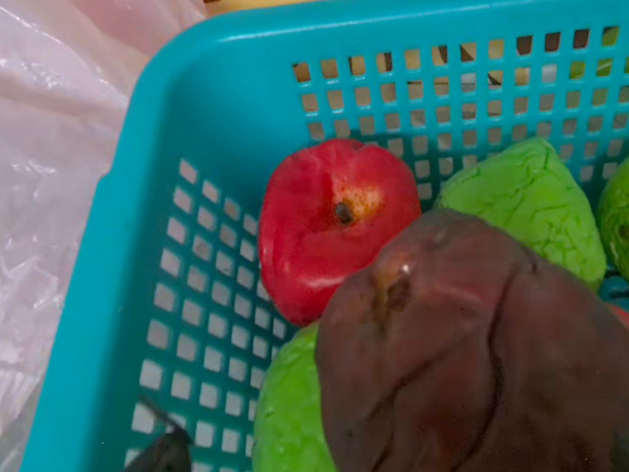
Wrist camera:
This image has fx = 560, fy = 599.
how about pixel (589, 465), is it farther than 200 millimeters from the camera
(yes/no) No
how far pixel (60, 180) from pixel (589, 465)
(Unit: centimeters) 17 centimeters
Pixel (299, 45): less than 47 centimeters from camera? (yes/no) Yes
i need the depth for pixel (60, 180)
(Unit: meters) 0.20 meters
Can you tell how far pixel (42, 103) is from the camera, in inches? 8 inches
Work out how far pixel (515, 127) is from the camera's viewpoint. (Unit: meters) 0.22 meters
